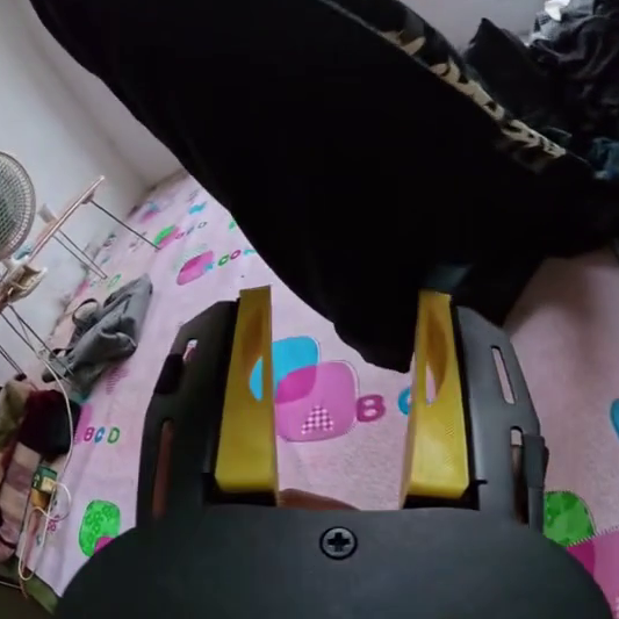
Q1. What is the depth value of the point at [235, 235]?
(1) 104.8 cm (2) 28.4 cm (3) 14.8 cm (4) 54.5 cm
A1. 1

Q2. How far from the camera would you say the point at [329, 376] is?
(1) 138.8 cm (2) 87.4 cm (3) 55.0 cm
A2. 3

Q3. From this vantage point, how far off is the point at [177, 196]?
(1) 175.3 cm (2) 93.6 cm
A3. 1

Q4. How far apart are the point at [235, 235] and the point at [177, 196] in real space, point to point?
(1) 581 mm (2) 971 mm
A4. 2

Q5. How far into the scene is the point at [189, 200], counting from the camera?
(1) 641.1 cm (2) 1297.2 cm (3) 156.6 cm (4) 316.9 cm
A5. 3

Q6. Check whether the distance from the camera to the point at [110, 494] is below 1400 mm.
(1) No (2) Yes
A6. 2

